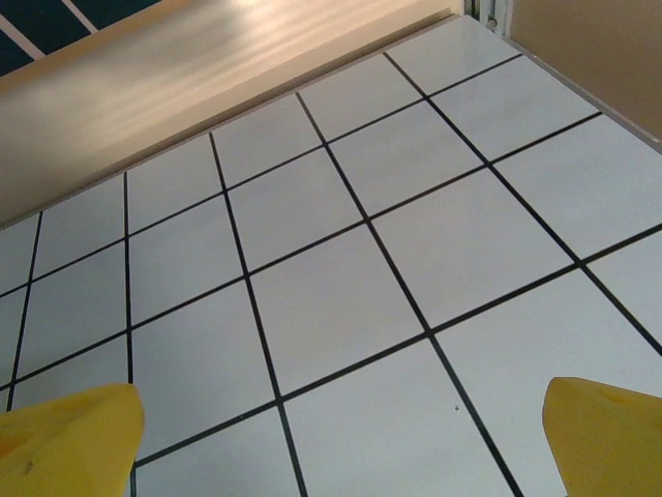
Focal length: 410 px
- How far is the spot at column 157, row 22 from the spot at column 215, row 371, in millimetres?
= 323
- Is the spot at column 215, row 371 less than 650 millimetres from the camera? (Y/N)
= Y
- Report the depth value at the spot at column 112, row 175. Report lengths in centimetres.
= 43.5
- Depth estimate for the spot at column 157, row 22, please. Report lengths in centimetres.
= 37.7
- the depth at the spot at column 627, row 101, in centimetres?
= 33.3
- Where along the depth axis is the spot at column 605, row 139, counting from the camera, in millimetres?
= 289
